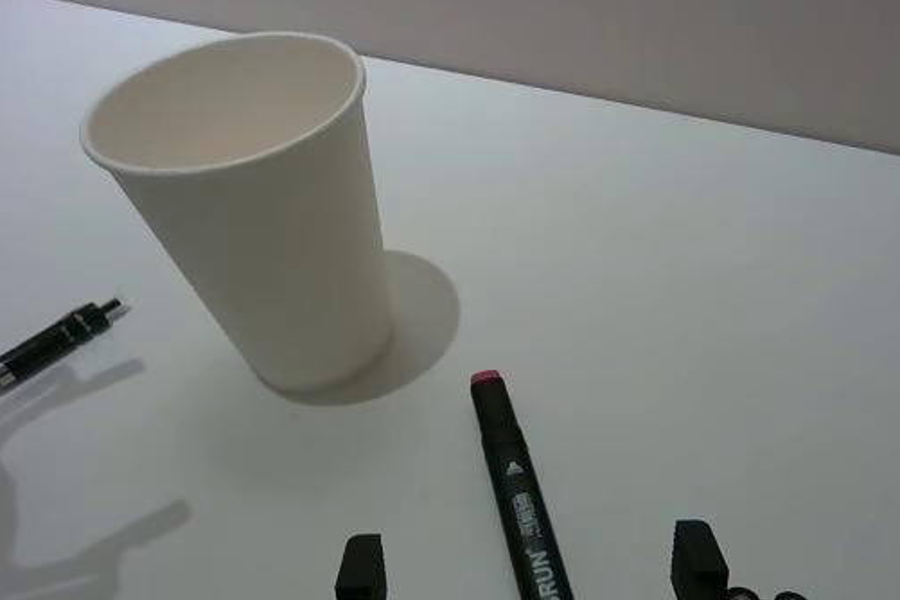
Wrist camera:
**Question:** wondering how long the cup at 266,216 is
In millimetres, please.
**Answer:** 126 millimetres.

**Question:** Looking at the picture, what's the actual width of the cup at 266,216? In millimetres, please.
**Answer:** 80 millimetres.

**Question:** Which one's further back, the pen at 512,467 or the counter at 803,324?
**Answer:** The counter.

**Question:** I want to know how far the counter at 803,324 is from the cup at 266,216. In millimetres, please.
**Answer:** 221 millimetres.

